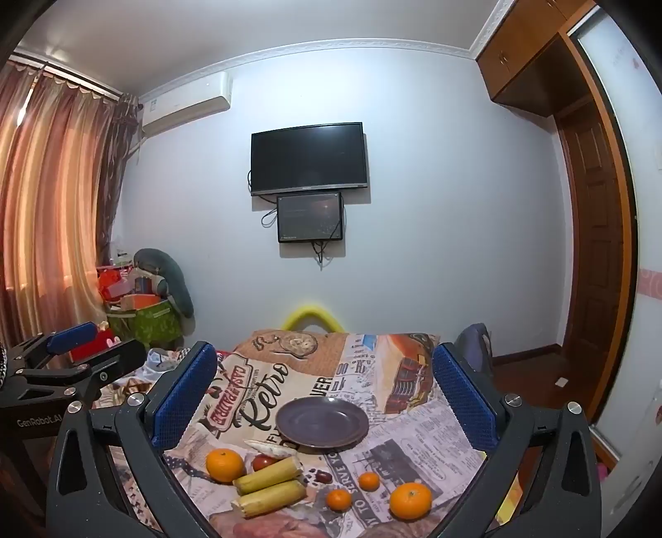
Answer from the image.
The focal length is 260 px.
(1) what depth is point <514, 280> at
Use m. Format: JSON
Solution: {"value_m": 1.452}
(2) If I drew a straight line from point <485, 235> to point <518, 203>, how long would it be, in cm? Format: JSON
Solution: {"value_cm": 40.8}
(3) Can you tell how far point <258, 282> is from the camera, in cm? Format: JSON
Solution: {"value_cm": 163.8}
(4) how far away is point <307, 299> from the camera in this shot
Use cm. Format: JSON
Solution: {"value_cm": 161.8}
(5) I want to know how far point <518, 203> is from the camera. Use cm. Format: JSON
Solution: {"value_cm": 138.2}
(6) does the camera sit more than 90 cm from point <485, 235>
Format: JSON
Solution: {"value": true}
